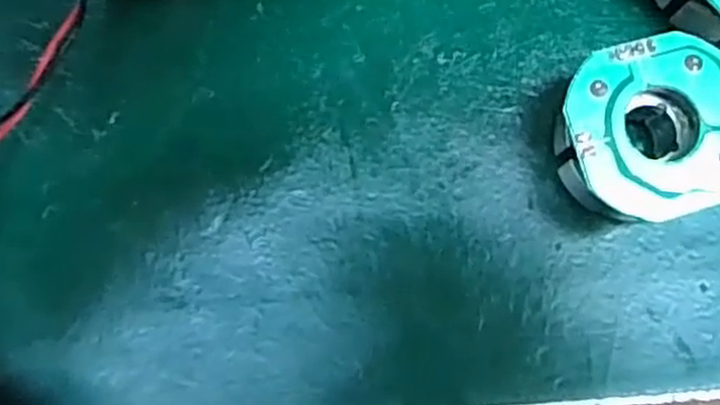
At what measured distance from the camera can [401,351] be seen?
0.446 ft

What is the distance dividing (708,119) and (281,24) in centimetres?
8.1

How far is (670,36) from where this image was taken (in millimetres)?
122

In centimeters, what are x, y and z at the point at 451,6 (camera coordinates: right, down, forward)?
(1.8, -3.9, 14.6)

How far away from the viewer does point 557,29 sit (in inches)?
5.69

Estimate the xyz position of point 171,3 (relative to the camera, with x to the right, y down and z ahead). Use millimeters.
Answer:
(-37, -40, 150)

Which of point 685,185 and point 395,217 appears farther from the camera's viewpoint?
point 395,217

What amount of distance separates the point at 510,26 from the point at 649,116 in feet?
0.11

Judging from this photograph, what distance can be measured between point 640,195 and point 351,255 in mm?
52

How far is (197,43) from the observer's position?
0.15 m

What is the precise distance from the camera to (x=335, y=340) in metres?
0.14

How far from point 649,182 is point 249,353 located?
0.07 metres

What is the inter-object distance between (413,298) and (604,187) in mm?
40

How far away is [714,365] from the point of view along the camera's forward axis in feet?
0.44

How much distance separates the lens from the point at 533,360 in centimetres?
13.6

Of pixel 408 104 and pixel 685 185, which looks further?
pixel 408 104

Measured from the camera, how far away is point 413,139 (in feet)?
0.47

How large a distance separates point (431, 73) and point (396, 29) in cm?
1.1

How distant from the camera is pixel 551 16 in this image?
0.14 m

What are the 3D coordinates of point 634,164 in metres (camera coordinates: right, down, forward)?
(0.045, -0.006, 0.120)
